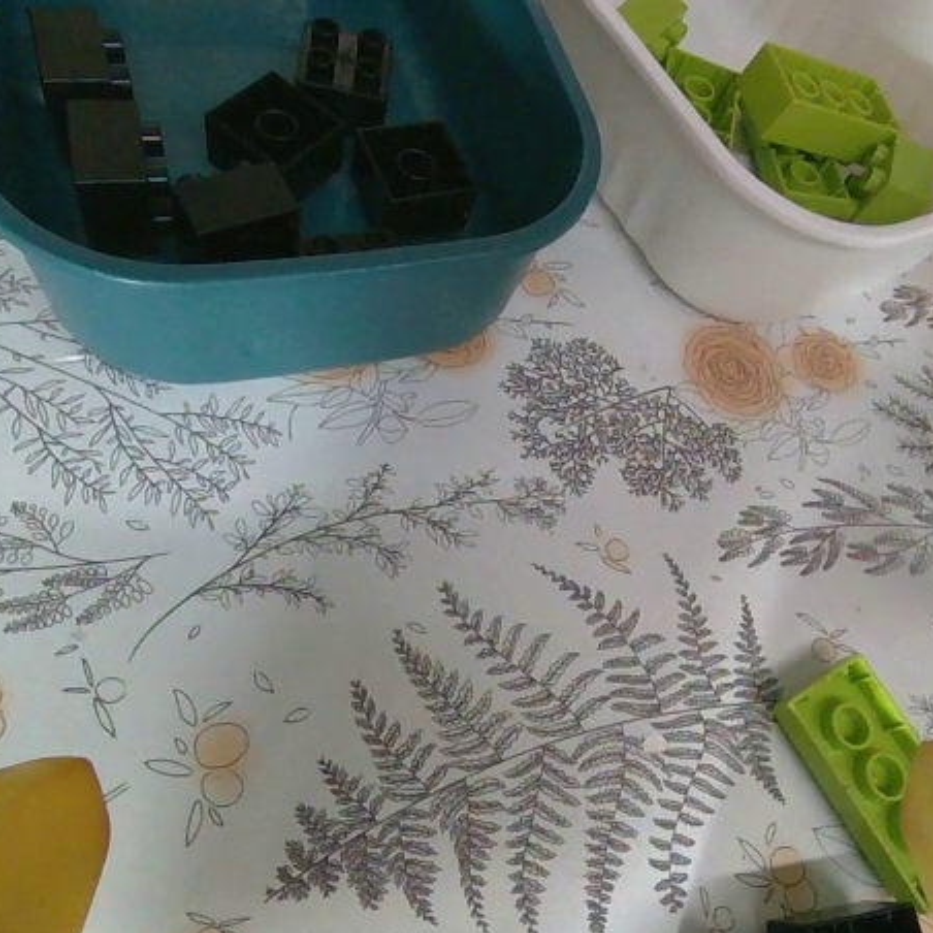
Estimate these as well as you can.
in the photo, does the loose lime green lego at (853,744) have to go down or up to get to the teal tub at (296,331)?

Up.

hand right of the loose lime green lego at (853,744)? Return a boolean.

False

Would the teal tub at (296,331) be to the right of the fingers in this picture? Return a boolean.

False

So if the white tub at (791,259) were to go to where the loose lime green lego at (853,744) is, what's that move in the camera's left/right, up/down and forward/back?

Right by 0.009 m, down by 0.148 m and back by 0.024 m.

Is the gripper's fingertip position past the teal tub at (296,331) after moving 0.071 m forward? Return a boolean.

False

